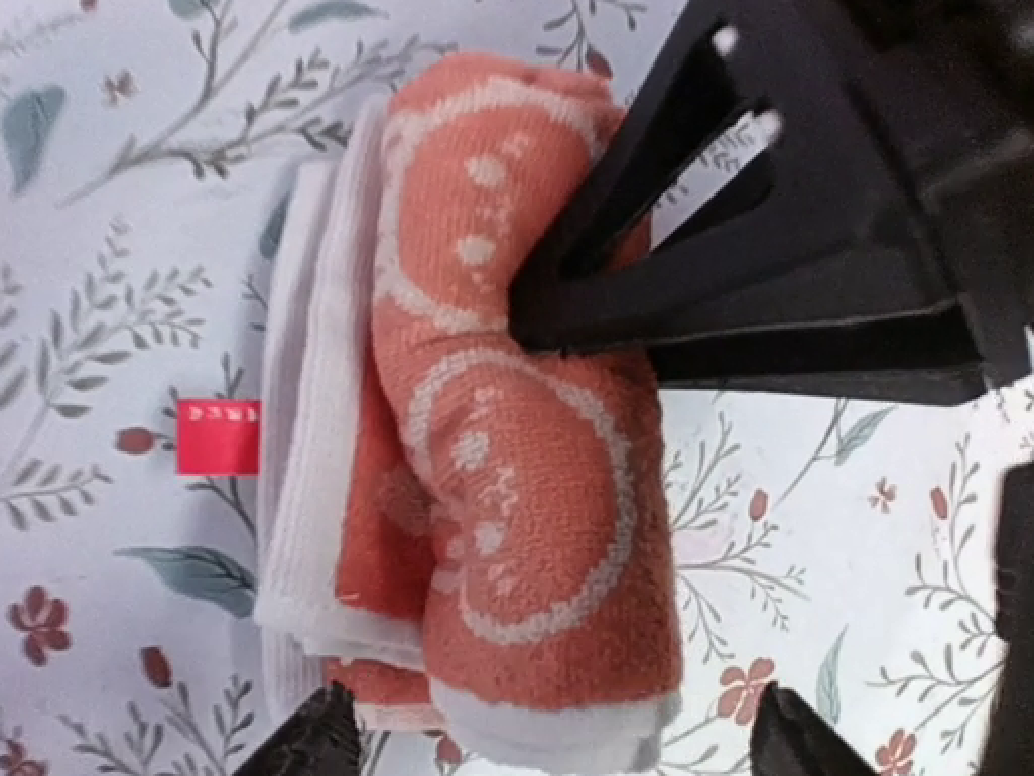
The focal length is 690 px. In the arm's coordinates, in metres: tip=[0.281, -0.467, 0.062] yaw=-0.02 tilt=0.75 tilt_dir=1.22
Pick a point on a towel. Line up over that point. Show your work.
Towel: pixel (504, 617)
Spot straight below the gripper: (556, 724)
Offset right in the picture ≈ -0.007 m
Offset up in the picture ≈ 0.017 m
Picture right, in the arm's axes = (cos(yaw), sin(yaw)) = (cos(-0.02), sin(-0.02)) = (1.000, -0.020)
Picture up, in the arm's axes = (-sin(yaw), cos(yaw)) = (0.020, 1.000)
Move = offset right × picture right + offset up × picture up = -0.007 × (1.000, -0.020) + 0.017 × (0.020, 1.000) = (-0.007, 0.017) m
Target = tip + move = (0.281, -0.467) + (-0.007, 0.017) = (0.274, -0.450) m
Length of the move = √((-0.007)² + 0.017²) = 0.018 m
Lined up to begin with (within 0.02 m)? 0.018 < 0.02, so yes
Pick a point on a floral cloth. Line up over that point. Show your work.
Floral cloth: pixel (132, 65)
Spot straight below the gripper: (556, 724)
Offset right in the picture ≈ -0.103 m
Offset up in the picture ≈ 0.144 m
Picture right, in the arm's axes = (cos(yaw), sin(yaw)) = (cos(-0.02), sin(-0.02)) = (1.000, -0.020)
Picture up, in the arm's axes = (-sin(yaw), cos(yaw)) = (0.020, 1.000)
Move = offset right × picture right + offset up × picture up = -0.103 × (1.000, -0.020) + 0.144 × (0.020, 1.000) = (-0.100, 0.146) m
Target = tip + move = (0.281, -0.467) + (-0.100, 0.146) = (0.181, -0.321) m
Length of the move = √((-0.100)² + 0.146²) = 0.177 m
Lined up to begin with (within 0.02 m)? 0.177 ≥ 0.02, so no
